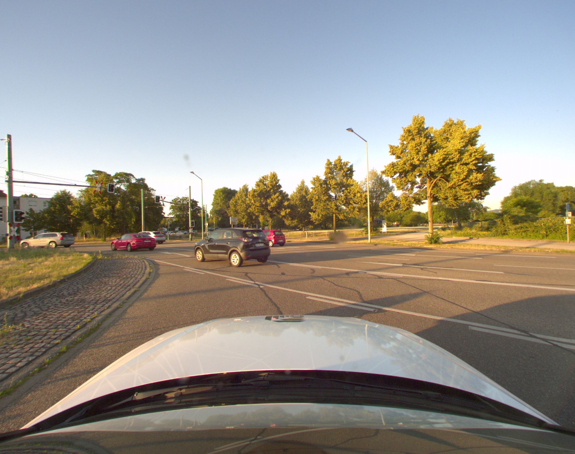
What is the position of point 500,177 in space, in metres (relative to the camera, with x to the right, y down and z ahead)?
(15.35, -3.50, 17.69)

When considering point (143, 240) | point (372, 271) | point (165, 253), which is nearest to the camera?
point (372, 271)

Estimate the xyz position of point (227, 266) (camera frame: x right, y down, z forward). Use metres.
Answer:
(-2.48, 1.60, 9.77)

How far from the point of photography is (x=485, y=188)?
63.1ft

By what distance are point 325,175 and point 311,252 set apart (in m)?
12.6

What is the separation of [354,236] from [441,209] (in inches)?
906

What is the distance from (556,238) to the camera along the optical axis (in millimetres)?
19675

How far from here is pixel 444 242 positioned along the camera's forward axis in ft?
64.7

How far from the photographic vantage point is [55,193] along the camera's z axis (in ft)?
146

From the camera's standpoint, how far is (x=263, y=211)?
33.1 meters

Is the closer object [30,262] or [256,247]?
[256,247]

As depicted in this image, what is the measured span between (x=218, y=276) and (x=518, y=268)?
10.6 meters

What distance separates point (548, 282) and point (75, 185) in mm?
30638

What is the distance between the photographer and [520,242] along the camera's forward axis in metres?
18.1

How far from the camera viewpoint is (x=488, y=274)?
7733 millimetres

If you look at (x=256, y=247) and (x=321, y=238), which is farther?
(x=321, y=238)

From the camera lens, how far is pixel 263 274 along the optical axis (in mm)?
7892

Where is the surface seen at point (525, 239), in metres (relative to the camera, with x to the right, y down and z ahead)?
(18.87, 1.01, 19.54)

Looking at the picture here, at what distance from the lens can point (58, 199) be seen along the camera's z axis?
44.5 meters

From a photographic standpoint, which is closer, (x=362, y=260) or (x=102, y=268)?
(x=102, y=268)

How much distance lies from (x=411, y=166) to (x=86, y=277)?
19957 mm

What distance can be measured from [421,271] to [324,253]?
6.45 metres

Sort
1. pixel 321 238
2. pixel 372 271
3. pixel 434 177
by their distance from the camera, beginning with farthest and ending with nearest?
pixel 321 238
pixel 434 177
pixel 372 271
